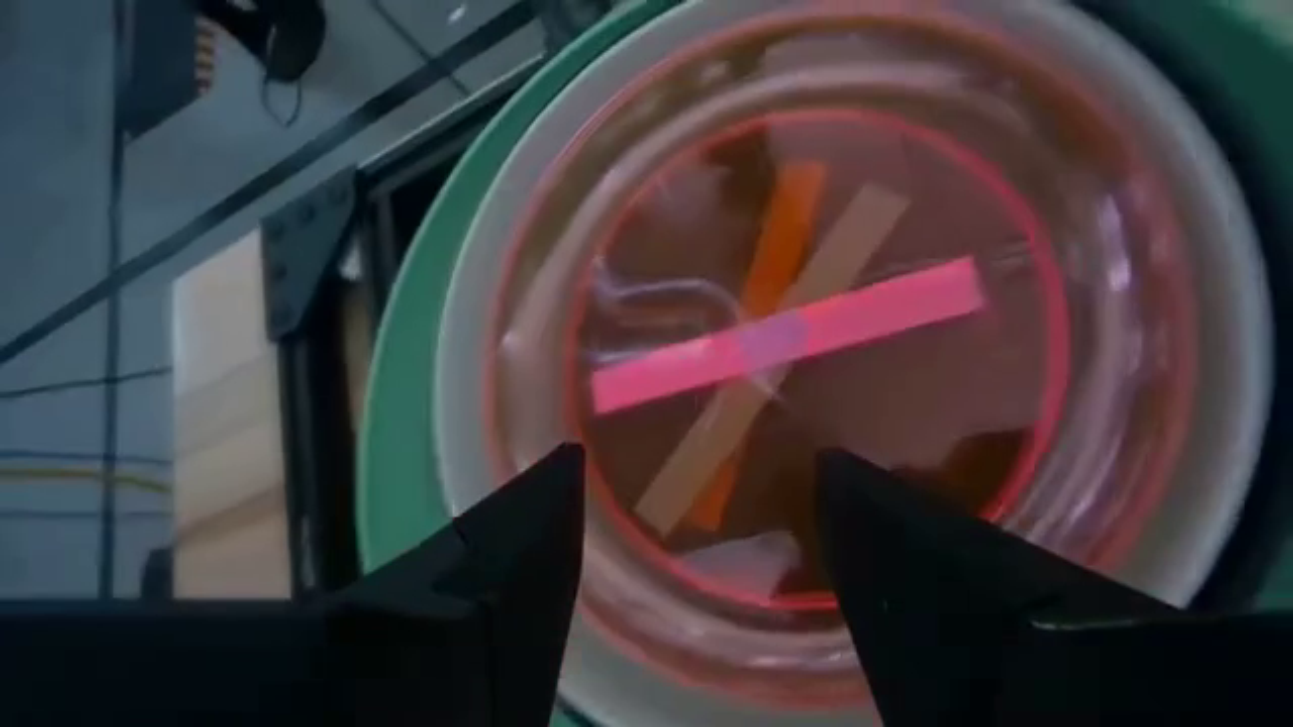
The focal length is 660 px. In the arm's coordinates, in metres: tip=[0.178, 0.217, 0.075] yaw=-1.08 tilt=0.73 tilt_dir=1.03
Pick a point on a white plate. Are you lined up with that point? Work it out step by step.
White plate: at (463, 364)
Where the gripper would land if it went straight down: (776, 499)
Gap right in the image ≈ -0.092 m
Gap up in the image ≈ 0.041 m
Image right, in the arm's axes = (cos(yaw), sin(yaw)) = (cos(-1.08), sin(-1.08)) = (0.471, -0.882)
Image up, in the arm's axes = (-sin(yaw), cos(yaw)) = (0.882, 0.471)
Move = gap right × image right + gap up × image up = -0.092 × (0.471, -0.882) + 0.041 × (0.882, 0.471) = (-0.007, 0.100) m
New position = tip + move = (0.178, 0.217) + (-0.007, 0.100) = (0.171, 0.317) m
Length of the move = √((-0.007)² + 0.100²) = 0.100 m
Lined up (within 0.02 m)? 0.100 ≥ 0.02, so no
